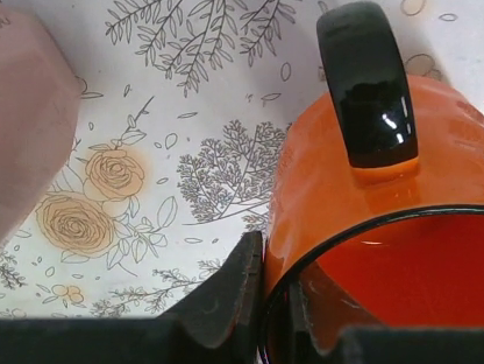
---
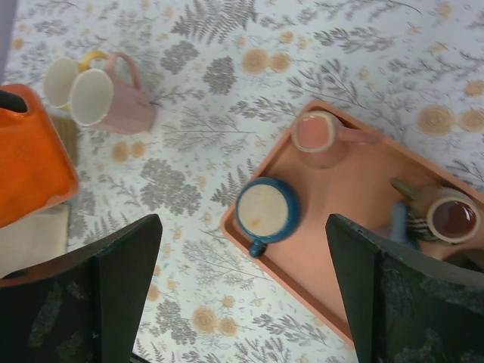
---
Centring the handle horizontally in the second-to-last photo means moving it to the left.
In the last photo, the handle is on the left.
